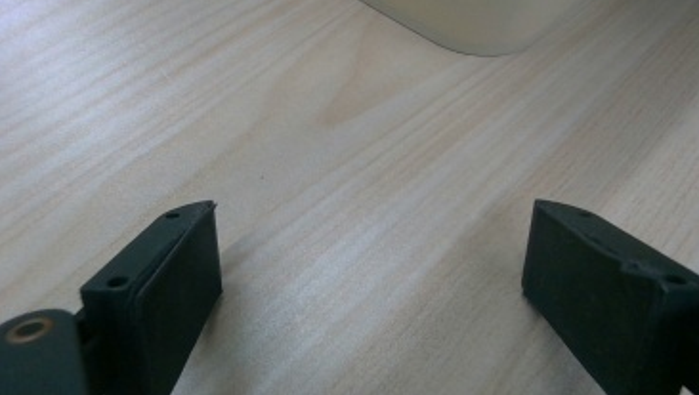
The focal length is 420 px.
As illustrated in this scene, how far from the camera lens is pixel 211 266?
0.282 feet

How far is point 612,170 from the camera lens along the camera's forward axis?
0.413 feet

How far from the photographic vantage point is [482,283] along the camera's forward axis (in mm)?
107

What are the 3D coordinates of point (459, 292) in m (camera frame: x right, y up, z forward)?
(0.028, -0.024, 0.106)

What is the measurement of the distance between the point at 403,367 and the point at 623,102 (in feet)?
0.38

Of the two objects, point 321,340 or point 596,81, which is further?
point 596,81

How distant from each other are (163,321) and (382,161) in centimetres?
7.7

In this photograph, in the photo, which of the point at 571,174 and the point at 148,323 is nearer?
the point at 148,323

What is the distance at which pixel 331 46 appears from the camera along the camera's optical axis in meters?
0.15

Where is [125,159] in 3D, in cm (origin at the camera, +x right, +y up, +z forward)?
(-6.7, 1.1, 12.2)

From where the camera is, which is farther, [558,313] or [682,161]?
[682,161]

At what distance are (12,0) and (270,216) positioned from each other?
0.457 ft

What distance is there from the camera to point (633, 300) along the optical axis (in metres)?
0.06

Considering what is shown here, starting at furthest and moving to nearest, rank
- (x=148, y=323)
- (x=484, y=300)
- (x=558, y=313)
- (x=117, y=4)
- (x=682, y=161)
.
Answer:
(x=117, y=4) > (x=682, y=161) > (x=484, y=300) > (x=558, y=313) > (x=148, y=323)

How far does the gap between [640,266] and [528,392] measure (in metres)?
0.05

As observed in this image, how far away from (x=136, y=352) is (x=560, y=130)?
130 mm

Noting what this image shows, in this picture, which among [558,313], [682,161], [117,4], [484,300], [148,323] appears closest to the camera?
[148,323]

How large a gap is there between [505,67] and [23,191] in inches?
6.15

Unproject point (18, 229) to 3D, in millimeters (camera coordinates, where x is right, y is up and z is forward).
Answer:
(-90, -9, 109)

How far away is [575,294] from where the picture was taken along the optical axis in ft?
0.25

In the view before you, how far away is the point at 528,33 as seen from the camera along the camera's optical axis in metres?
0.14

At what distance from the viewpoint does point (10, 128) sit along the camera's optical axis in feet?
0.41

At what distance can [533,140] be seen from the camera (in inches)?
5.13
